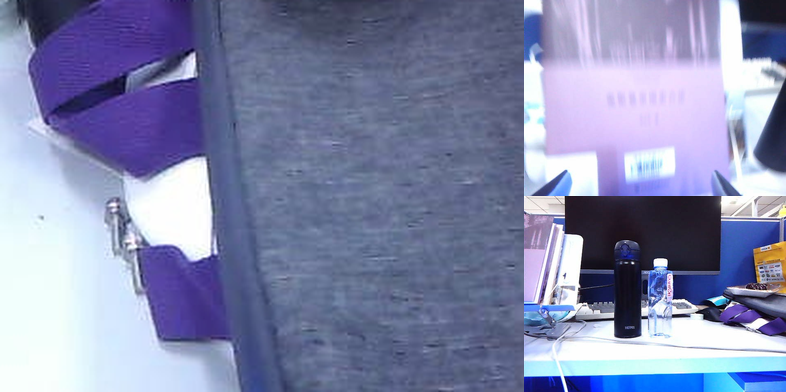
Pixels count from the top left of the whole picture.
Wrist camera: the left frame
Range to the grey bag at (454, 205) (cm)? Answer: Roughly 25.8 cm.
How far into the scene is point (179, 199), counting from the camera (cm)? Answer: Depth: 31.4 cm.
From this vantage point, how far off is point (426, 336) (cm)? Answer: Looks like 21.5 cm.
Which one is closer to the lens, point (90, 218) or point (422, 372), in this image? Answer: I'd say point (422, 372).
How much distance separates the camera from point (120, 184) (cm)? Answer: That's 35.9 cm.
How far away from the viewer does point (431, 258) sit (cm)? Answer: The camera is 24.0 cm from point (431, 258).
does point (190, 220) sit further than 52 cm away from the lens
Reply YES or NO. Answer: NO
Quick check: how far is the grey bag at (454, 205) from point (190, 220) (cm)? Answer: Close to 9.3 cm.
